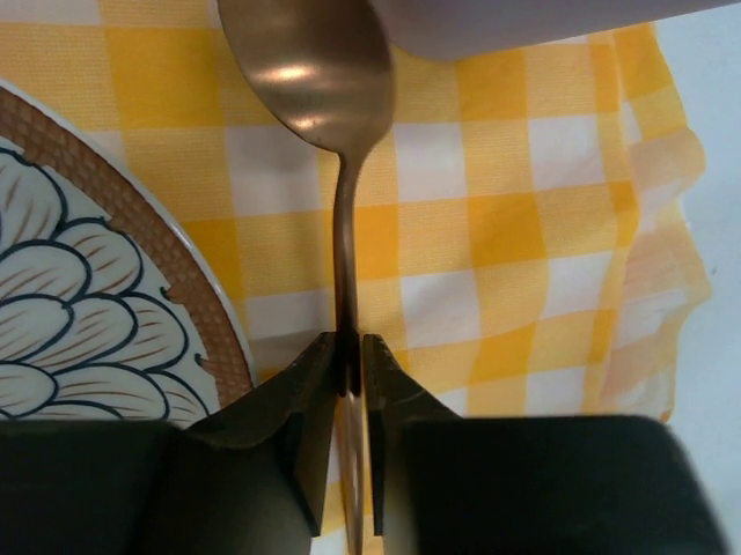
Input: What lateral offset do the fingertips have to make up to be aligned with the plate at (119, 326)? (Unit: cm) Digits only. Use signs: + is right.
Output: -7
Input: After going 0.9 cm forward, am I still short of the cloth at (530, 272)?
Output: yes
Input: Estimate how far the spoon sits to the left or right of the gripper tips. (Unit: cm) Digits only. Count right as positive.
Output: -1
Input: Measured only along the gripper's pointing direction, how far away from the fingertips is the spoon? (Unit: cm) Digits only.
Output: 3
Input: what sideways move puts the gripper in line with the cloth? (Unit: cm) Digits only. Use signs: + is right.
Output: 6
